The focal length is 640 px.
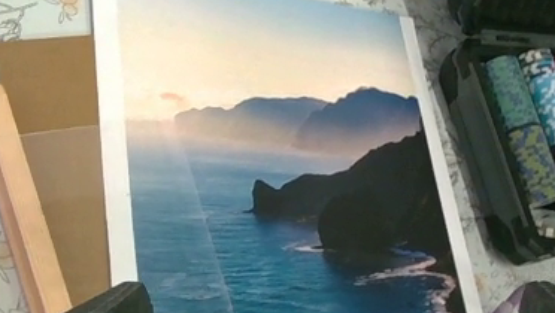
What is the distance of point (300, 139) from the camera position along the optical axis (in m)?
0.517

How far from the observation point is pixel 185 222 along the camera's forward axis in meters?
0.448

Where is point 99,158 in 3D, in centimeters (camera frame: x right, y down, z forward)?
(-11.7, 0.2, 44.3)

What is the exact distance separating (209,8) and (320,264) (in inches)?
8.84

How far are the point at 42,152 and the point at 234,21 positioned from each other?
193mm

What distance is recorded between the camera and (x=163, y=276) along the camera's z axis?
0.426m

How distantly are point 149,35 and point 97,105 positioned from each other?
0.075m

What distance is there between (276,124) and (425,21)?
227mm

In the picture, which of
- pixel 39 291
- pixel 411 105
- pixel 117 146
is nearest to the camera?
pixel 39 291

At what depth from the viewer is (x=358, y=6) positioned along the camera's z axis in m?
0.613

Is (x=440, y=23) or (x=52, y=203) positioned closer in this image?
(x=52, y=203)

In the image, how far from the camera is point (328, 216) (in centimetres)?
49.8

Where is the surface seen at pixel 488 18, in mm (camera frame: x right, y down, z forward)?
(194, -127, 582)

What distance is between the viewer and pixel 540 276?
0.570 meters

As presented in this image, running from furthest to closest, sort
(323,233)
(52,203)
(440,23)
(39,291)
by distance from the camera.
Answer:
(440,23), (323,233), (52,203), (39,291)

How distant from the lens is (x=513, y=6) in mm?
584

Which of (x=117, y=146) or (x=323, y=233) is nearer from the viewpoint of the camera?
(x=117, y=146)

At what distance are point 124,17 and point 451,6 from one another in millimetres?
288

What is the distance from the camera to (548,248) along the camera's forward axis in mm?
518

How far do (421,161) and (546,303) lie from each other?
44.5 centimetres

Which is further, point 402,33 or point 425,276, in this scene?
point 402,33

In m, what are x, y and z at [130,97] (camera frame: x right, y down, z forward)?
(-0.102, -0.041, 0.472)

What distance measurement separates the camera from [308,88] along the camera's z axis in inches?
21.36
